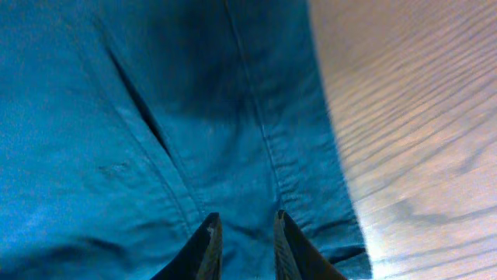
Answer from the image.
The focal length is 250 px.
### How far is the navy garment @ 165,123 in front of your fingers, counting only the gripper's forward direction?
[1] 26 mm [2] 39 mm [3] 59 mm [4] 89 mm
[4] 89 mm

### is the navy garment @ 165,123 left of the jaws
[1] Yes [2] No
[1] Yes

